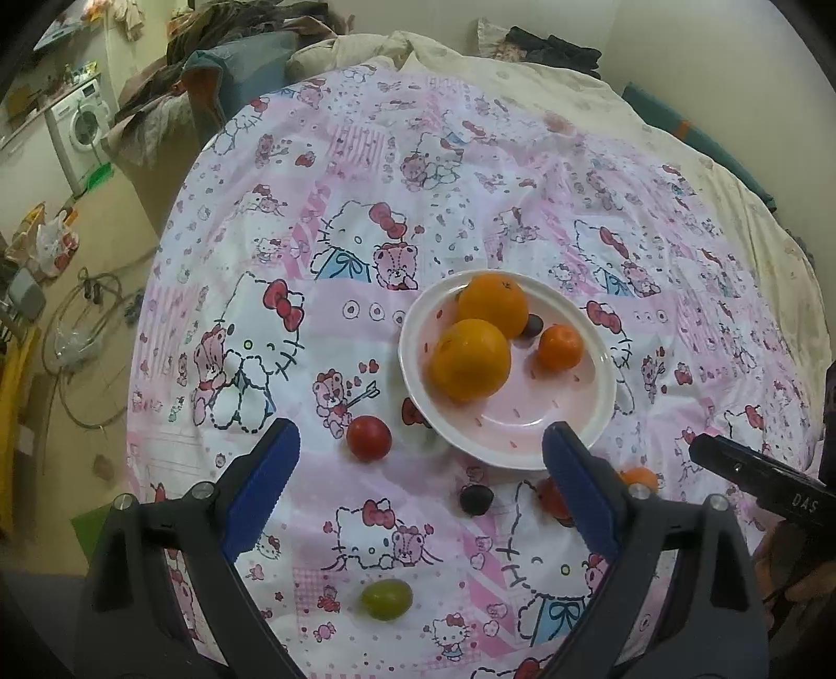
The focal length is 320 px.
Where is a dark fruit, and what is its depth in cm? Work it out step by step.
Position in the image: (370, 437)
Opposite edges: (346, 438), (391, 438)
Apparent span = 391 − 346 = 45 px
Physical span ≈ 3.1 cm
Distance = focal length × physical span / apparent span = 320 × 3.1 / 45 = 22.0 cm
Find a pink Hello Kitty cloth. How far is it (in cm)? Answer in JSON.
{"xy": [355, 187], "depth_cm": 37.5}
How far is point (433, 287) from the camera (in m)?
0.291
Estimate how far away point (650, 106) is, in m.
0.840
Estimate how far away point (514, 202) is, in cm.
39.9
